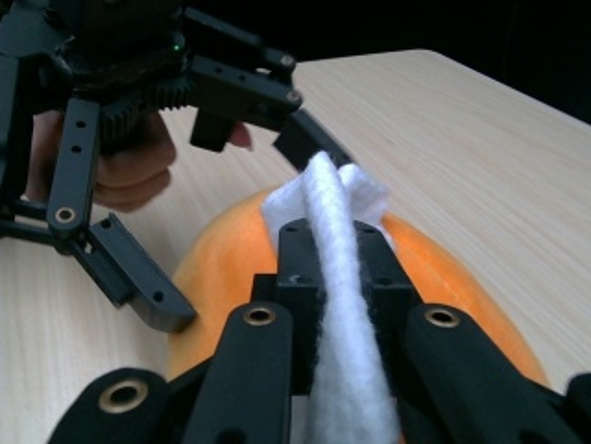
### Which has the larger distance to the camera, the point at (569, 259) or the point at (314, 113)?
(A) the point at (569, 259)
(B) the point at (314, 113)
B

### Looking at this photo, is the point at (344, 246) farther from the camera than the point at (159, 367)?
(A) No
(B) Yes
A

### In this photo, does the point at (183, 17) lie less than 90 millimetres from the point the shot was taken from?
(A) No
(B) Yes
A

### I need to know if the point at (490, 39) is closer than 1000 millimetres to the camera.
(A) No
(B) Yes
A

### how far away is the point at (67, 67) from the point at (344, 246)
(A) 79 millimetres
(B) 111 millimetres
(C) 157 millimetres
B

### How far does the point at (67, 67) lie from the point of view of this shot?
(A) 37 millimetres
(B) 130 millimetres
(C) 69 millimetres
B

### Any idea how far the point at (314, 113) is from the point at (159, 367)?
(A) 322 millimetres
(B) 228 millimetres
A

